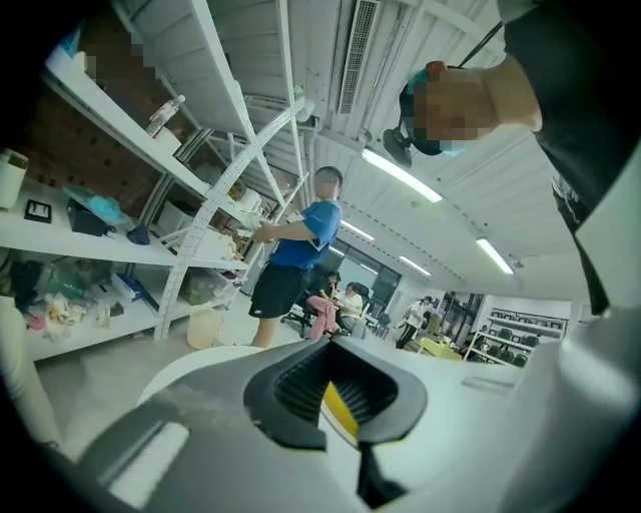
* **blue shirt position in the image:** (294, 253)
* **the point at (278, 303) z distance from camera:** 0.86 m
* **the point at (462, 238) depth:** 2.34 m
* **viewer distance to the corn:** no corn visible
